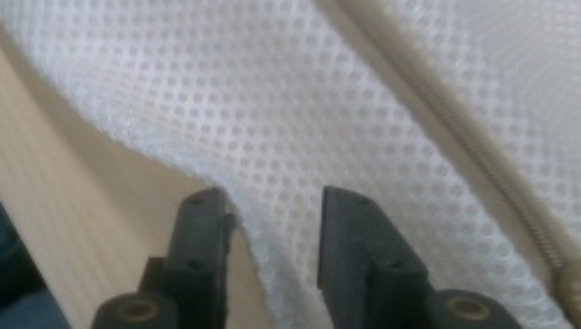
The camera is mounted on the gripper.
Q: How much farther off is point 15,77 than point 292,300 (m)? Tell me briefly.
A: Looks like 0.045 metres.
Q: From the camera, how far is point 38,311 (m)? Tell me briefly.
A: Roughly 0.207 metres.
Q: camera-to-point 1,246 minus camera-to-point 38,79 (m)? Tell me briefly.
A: Roughly 0.095 metres.
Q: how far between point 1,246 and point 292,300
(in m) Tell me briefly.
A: Just about 0.207 metres.
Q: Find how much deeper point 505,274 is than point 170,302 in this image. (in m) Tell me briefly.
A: Depth difference is 0.031 metres.
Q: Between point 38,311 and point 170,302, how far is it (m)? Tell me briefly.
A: That's roughly 0.175 metres.
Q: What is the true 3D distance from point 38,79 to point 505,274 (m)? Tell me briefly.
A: 0.138 metres or so.
